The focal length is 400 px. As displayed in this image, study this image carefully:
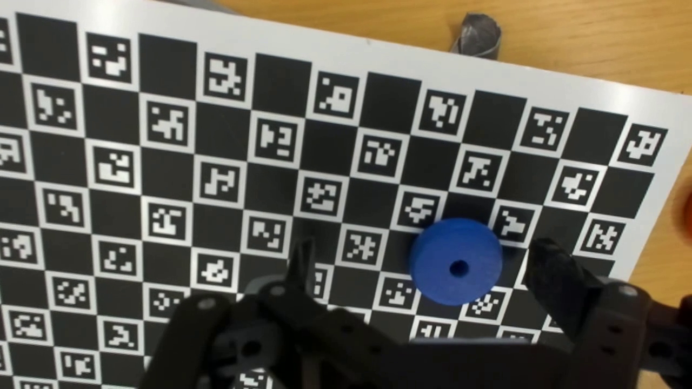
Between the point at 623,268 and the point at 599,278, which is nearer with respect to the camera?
the point at 599,278

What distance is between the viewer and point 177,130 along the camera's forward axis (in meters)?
0.15

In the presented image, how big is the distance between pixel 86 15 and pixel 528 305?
0.21m

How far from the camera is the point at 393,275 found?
0.563 feet

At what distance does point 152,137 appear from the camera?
0.486 feet

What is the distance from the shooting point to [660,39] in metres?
0.16

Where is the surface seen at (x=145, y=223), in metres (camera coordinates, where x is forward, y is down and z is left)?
(0.160, 0.011, 0.082)

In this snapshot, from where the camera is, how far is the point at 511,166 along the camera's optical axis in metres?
0.15

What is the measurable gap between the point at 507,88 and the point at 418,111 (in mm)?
33

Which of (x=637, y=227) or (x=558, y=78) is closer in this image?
(x=558, y=78)

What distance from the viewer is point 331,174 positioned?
15.5 cm

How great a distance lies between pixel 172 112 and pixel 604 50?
6.77 inches

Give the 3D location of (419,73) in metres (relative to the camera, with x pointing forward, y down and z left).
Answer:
(0.142, -0.044, -0.026)

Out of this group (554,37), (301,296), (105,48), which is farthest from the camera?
(554,37)

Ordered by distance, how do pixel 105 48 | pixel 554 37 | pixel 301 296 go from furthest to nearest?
pixel 554 37 → pixel 105 48 → pixel 301 296

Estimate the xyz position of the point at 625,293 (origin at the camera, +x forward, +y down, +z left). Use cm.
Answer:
(11.3, 2.8, -7.9)

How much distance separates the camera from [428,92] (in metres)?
0.14

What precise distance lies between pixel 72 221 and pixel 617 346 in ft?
0.61

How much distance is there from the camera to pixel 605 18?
0.16 m

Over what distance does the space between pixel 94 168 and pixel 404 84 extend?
12.1 centimetres

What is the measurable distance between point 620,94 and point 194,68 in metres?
0.15

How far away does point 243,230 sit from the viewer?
6.40 inches
